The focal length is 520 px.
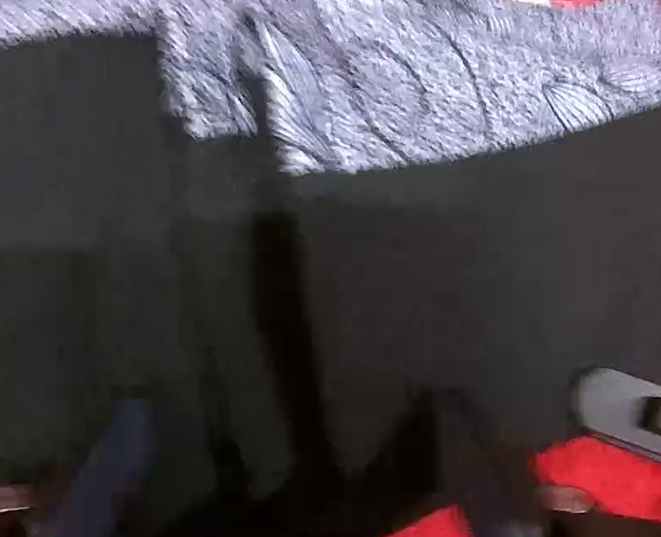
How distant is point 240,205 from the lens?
14.7cm

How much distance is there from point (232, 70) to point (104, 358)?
0.095 metres

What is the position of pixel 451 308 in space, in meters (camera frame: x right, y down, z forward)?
(0.038, 0.013, 0.160)

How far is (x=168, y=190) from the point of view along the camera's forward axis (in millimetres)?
143

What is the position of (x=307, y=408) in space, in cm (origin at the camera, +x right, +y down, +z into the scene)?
(-0.6, 3.9, 14.4)

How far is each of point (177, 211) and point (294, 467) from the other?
80 mm

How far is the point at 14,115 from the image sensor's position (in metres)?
0.132

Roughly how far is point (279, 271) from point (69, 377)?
66 mm

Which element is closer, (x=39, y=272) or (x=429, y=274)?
(x=39, y=272)

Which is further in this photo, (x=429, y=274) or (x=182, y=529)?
(x=429, y=274)

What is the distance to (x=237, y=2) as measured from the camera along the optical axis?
15.7 cm

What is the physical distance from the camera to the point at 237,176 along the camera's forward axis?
149mm

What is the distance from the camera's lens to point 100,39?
0.143m

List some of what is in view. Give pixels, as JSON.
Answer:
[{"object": "grey patterned waistband", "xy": [420, 83]}]

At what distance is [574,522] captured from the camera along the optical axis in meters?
0.076

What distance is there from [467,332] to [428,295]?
0.018m

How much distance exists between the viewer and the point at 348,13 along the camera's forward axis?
166mm
